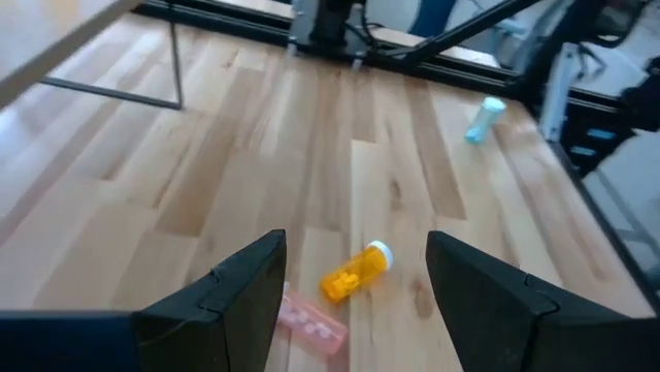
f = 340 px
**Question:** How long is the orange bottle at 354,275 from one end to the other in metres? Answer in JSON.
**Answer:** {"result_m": 0.065}

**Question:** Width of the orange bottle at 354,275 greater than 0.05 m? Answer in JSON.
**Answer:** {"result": false}

